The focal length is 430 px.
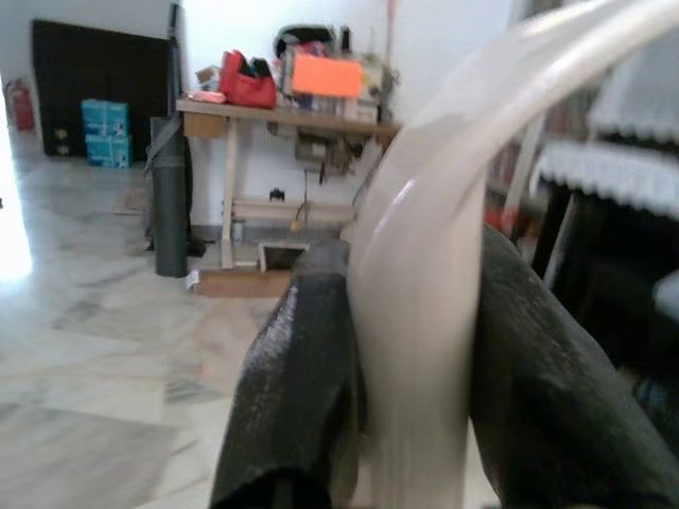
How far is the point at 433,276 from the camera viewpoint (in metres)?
0.061

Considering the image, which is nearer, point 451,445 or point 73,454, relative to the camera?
point 451,445

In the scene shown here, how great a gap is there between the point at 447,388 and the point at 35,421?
3.943 feet

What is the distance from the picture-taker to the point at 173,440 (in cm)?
97.2

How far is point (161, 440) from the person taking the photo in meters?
0.967

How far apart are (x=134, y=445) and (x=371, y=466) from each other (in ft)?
3.475

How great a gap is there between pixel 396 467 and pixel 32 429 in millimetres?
1173

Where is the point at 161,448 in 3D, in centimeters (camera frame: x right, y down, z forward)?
(-39.8, 44.3, 95.1)

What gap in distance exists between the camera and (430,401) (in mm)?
70

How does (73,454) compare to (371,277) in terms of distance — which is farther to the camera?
(73,454)

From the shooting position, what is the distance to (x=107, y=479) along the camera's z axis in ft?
2.870

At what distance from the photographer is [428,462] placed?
0.074 meters

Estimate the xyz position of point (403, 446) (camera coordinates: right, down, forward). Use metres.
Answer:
(0.011, 0.034, 0.073)

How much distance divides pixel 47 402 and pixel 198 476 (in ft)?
1.411

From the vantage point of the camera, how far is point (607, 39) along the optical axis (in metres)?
0.100

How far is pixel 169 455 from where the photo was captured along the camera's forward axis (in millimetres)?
940

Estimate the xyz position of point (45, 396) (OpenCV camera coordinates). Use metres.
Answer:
(-0.715, 0.356, 1.034)

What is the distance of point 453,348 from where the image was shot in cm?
6.7

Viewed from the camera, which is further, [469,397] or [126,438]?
[126,438]

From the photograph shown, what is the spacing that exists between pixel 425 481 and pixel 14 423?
1.209m
